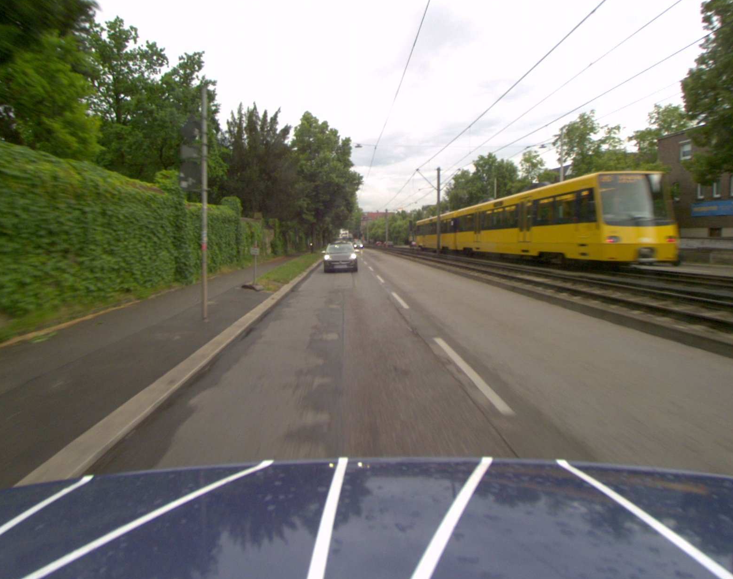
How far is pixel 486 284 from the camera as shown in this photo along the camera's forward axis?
45.4 feet

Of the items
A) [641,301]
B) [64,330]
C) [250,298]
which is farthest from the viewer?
[250,298]

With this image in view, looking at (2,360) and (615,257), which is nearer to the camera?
(2,360)

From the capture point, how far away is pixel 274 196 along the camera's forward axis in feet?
103

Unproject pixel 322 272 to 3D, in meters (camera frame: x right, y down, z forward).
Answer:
(-2.39, -0.91, 21.97)

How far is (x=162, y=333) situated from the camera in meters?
7.36

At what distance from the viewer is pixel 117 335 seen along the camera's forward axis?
7.08m

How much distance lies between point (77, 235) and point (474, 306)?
8.55 m

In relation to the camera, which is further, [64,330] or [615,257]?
[615,257]

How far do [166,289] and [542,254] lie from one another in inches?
591

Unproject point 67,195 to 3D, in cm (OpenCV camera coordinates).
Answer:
(-553, -173, 740)

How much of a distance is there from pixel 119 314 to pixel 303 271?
12.1 meters

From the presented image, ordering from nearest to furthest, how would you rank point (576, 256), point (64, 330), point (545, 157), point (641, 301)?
1. point (64, 330)
2. point (641, 301)
3. point (576, 256)
4. point (545, 157)

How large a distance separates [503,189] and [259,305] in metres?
59.6

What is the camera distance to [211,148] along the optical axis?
1216 inches

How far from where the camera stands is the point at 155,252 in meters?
11.3

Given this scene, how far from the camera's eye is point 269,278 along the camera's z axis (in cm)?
1522

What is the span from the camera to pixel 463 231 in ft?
101

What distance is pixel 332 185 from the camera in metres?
37.7

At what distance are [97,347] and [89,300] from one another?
2.66 metres

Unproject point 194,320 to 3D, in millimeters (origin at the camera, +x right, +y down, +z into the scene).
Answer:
(-3487, 601, 8491)

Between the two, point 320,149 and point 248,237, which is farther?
point 320,149

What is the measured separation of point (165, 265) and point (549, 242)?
1464 centimetres
